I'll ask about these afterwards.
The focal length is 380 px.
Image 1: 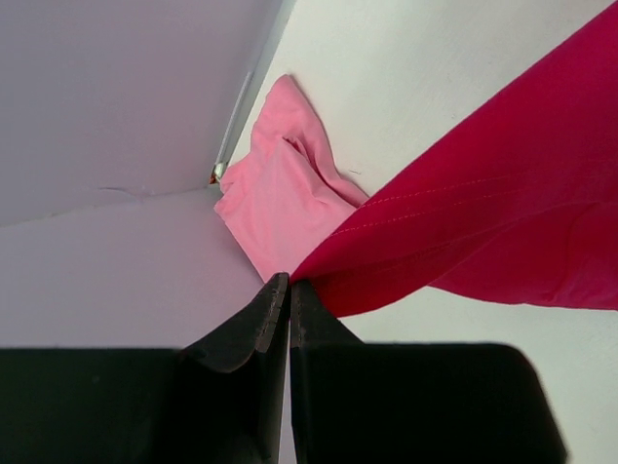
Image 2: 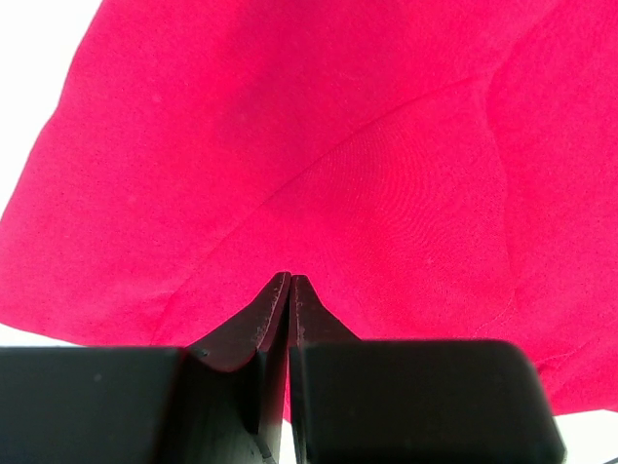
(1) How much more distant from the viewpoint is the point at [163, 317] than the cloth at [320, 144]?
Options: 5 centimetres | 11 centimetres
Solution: 5 centimetres
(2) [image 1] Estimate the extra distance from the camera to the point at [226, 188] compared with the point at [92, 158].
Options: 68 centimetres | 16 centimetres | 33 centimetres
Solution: 16 centimetres
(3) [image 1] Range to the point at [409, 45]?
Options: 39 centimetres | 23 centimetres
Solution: 39 centimetres
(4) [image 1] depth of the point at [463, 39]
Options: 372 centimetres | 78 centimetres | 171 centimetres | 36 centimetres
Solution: 36 centimetres
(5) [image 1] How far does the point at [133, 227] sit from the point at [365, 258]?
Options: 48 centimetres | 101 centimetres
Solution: 48 centimetres
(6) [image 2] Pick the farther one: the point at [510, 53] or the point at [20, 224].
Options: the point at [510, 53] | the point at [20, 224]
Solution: the point at [20, 224]
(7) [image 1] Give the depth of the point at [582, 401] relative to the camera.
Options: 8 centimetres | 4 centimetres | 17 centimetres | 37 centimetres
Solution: 37 centimetres
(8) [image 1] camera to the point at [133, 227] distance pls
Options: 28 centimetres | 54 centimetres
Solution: 54 centimetres
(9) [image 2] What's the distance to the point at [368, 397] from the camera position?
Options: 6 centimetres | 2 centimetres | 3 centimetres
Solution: 3 centimetres
